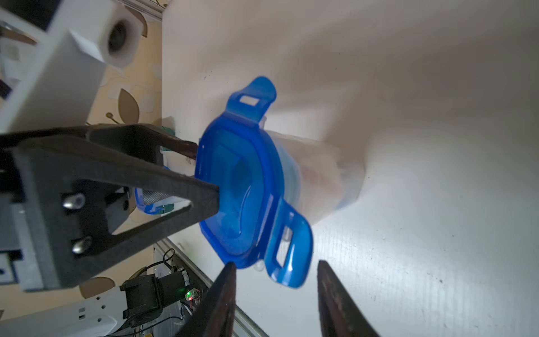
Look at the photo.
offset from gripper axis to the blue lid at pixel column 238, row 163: 0.022 m to the left; 0.037 m up.
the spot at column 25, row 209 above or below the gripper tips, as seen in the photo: Above.
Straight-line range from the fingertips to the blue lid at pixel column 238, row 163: 0.060 m.
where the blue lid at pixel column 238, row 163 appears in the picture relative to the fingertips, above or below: Above.
